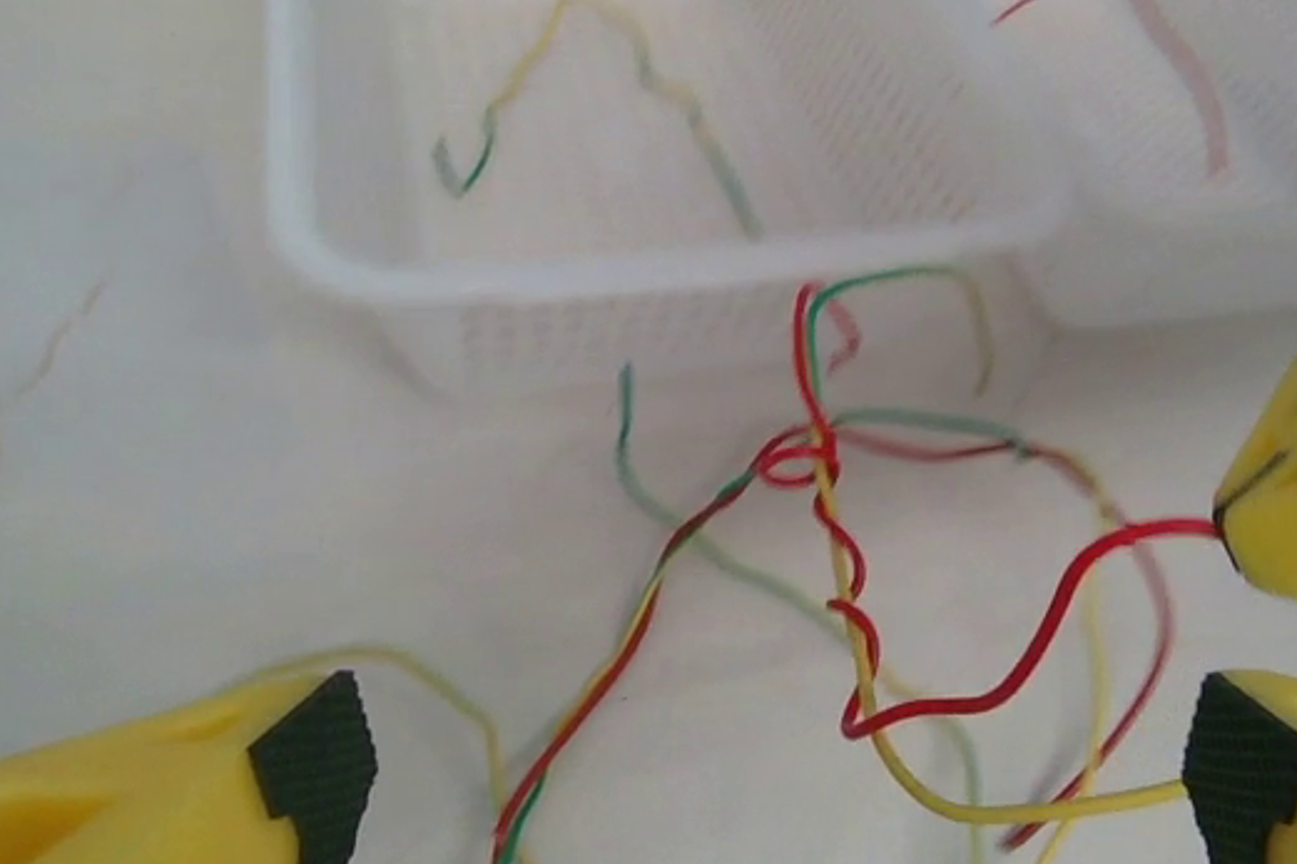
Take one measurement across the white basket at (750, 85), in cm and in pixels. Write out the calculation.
Real size ≈ 27.9 cm
Opposite edges: (270, 85), (1044, 85)
Apparent size = 1044 − 270 = 774 px
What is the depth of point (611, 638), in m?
0.32
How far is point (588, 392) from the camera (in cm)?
38.2
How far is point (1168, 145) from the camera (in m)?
0.55
